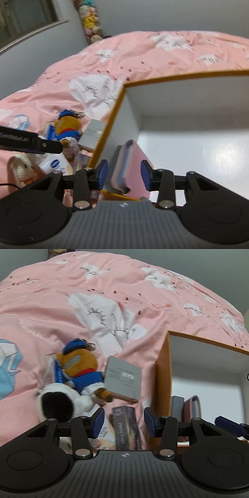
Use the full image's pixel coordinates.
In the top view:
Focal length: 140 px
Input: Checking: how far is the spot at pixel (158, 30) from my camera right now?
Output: 1.657 metres
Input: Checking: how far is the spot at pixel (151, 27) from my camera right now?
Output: 1.663 metres
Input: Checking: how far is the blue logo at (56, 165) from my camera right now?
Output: 0.264 metres
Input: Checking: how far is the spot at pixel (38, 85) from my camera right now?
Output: 0.670 metres
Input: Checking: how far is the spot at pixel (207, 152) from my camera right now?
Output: 0.236 metres
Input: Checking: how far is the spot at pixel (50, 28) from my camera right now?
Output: 1.334 metres
